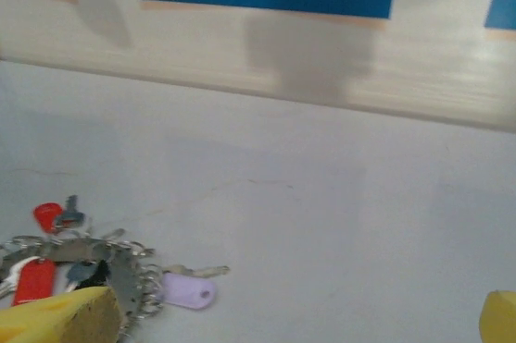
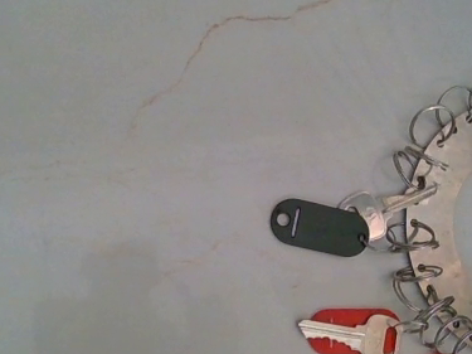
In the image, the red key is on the right.
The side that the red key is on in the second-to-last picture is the left.
